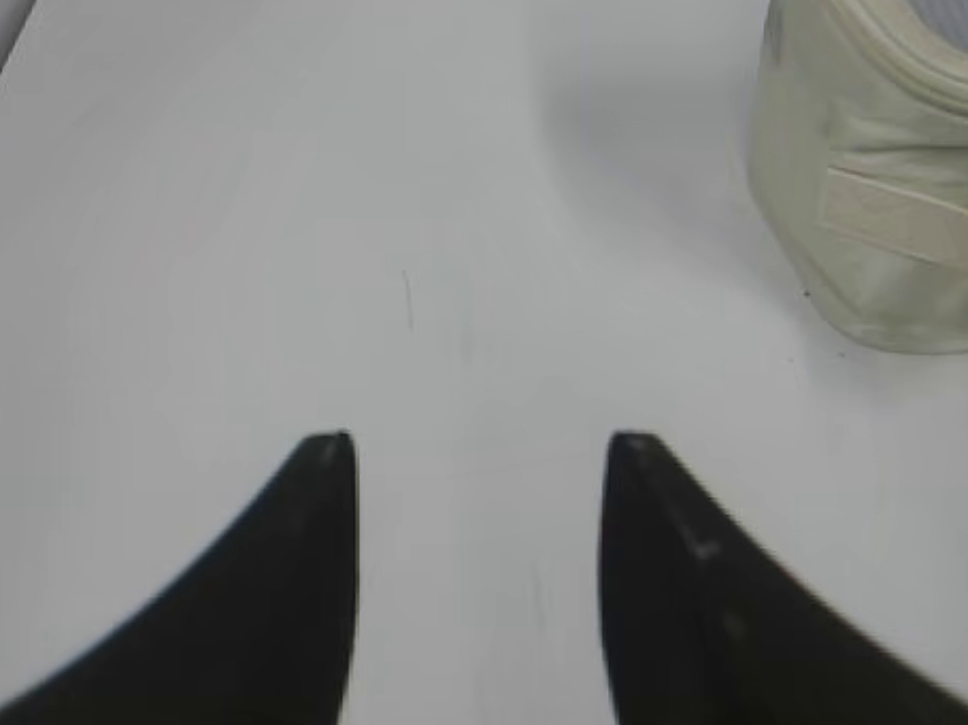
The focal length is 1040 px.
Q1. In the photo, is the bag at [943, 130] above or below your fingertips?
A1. The bag at [943, 130] appears above the fingertips in the photo.

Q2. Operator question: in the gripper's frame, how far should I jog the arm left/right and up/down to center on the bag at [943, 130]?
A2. It's 16.5 cm right and 2.7 cm down in the gripper's frame.

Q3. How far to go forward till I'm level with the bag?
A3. Looks like 25.3 cm.

